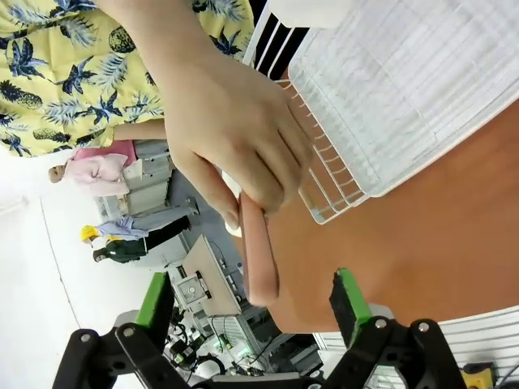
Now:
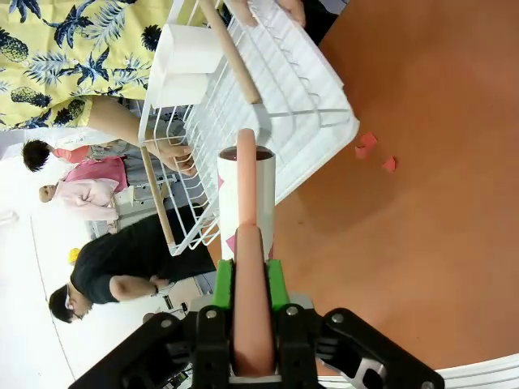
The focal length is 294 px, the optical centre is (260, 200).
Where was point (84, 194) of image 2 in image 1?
[94, 170]
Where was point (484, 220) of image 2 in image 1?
[480, 174]
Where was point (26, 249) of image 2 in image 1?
[38, 231]
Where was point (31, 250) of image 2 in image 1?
[43, 232]
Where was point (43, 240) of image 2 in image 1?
[54, 221]
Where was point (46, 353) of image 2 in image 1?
[64, 333]
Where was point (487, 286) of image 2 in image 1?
[485, 237]
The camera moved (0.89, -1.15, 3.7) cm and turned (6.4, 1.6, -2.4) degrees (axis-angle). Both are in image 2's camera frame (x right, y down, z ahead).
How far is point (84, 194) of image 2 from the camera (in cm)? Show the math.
Match in image 1: (94, 170)
Lens distortion: too large to triangulate
Depth by eye ≈ 236.5 cm
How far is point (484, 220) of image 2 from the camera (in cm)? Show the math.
Match in image 1: (480, 174)
Lens distortion: too large to triangulate
Depth by eye ≈ 29.4 cm
